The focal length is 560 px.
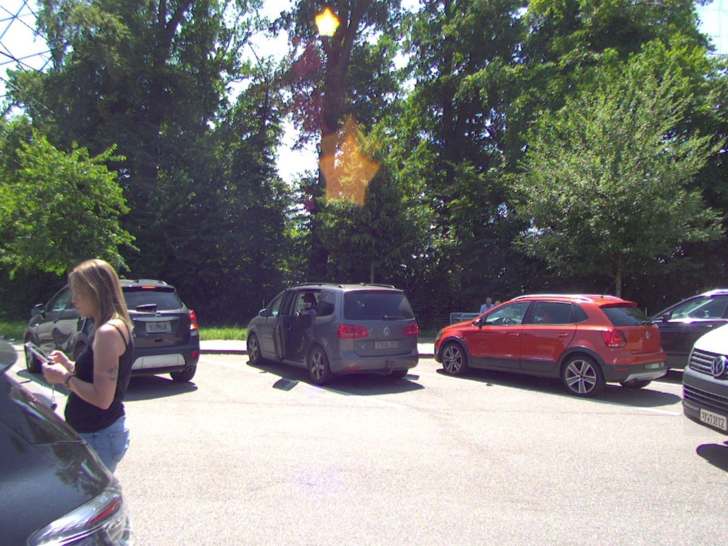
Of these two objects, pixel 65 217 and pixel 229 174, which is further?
pixel 229 174

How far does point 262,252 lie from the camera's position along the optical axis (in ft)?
94.8

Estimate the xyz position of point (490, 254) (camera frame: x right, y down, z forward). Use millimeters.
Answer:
(5402, -758, 24954)

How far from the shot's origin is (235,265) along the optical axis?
28.3 metres

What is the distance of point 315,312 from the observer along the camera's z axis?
379 inches

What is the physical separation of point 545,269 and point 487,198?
159 inches

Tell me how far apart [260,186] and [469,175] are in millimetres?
10254

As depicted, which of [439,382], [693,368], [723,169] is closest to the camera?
[693,368]

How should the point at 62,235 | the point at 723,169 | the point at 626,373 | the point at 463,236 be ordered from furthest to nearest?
the point at 463,236
the point at 723,169
the point at 62,235
the point at 626,373

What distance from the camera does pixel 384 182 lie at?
1815cm

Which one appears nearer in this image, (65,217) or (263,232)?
(65,217)

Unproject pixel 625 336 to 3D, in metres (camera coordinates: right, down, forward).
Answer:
(3.74, 0.88, 8.47)

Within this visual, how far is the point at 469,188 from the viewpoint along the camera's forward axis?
2640 cm

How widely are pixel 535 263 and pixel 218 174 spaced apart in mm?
15708

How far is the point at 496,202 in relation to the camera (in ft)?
96.0

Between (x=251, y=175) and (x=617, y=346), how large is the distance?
2093 cm

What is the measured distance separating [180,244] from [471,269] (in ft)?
43.5

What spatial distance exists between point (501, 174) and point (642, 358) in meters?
20.1

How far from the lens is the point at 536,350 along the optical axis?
923 centimetres

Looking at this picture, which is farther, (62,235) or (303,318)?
(62,235)

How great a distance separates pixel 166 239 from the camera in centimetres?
2450

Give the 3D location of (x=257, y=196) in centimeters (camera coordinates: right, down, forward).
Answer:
(-499, -344, 2600)

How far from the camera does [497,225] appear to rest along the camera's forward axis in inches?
1006
